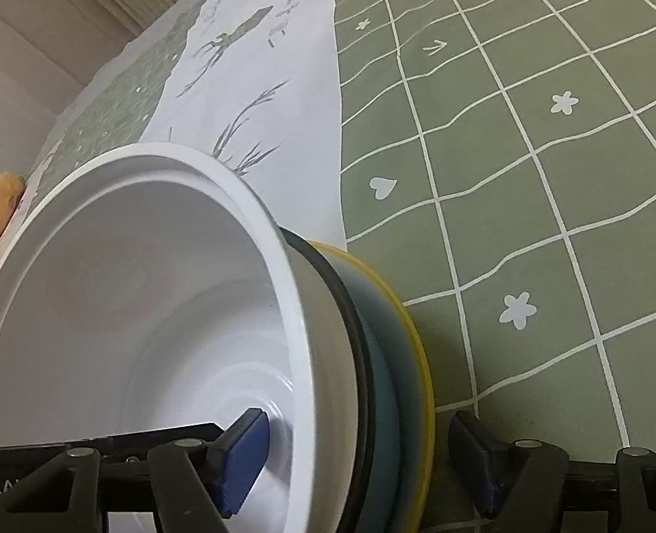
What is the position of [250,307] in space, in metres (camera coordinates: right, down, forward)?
(-0.025, 0.013, 0.159)

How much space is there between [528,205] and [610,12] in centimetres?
13.5

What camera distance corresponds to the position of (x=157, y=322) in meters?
0.16

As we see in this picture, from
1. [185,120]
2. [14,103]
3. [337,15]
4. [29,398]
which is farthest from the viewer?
[14,103]

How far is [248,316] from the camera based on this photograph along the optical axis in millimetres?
160

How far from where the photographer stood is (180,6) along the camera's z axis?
113.7cm

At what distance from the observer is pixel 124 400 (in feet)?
0.53

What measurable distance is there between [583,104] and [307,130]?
18.0 centimetres

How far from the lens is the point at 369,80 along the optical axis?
30.4 cm

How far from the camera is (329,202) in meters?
0.26

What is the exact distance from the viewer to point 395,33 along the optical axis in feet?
1.06

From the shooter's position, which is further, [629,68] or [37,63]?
[37,63]

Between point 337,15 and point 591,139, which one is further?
point 337,15

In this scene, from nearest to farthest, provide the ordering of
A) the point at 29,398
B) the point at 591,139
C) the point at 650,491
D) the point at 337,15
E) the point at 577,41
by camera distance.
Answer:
1. the point at 650,491
2. the point at 29,398
3. the point at 591,139
4. the point at 577,41
5. the point at 337,15

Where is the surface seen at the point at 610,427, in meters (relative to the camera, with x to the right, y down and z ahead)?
(0.081, 0.045, 0.119)

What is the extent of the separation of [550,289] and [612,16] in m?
0.17

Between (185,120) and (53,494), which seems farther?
(185,120)

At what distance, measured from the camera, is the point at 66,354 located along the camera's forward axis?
5.97 inches

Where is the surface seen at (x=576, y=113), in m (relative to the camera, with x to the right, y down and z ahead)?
(0.107, -0.069, 0.189)

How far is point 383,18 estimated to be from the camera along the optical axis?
0.35m

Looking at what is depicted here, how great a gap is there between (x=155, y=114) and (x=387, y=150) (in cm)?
46.1

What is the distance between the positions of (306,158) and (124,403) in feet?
0.62

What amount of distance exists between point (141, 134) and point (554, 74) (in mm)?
529
